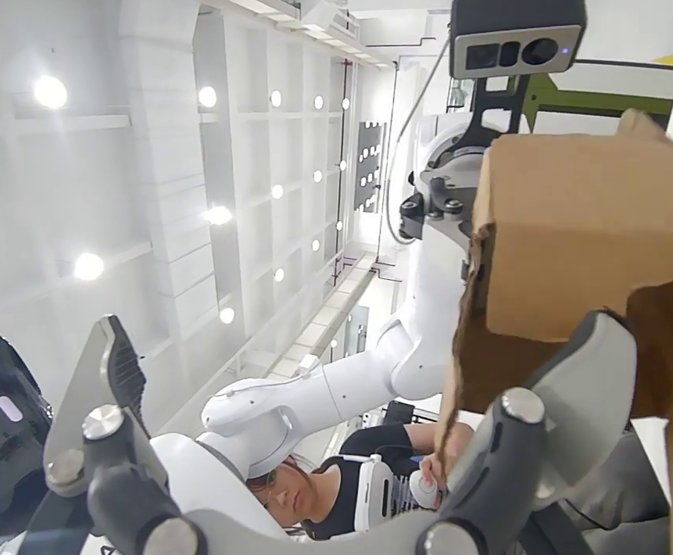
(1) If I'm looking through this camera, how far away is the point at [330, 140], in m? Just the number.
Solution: 6.83
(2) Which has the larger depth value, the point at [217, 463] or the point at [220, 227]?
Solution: point at [220, 227]
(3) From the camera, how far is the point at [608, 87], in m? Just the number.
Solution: 1.22
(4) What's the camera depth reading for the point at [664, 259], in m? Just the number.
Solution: 0.10
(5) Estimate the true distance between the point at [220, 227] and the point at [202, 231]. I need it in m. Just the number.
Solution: 0.35
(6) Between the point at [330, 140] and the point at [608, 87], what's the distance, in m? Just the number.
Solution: 6.00
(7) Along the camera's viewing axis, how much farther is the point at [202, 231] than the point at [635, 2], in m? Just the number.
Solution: 2.99
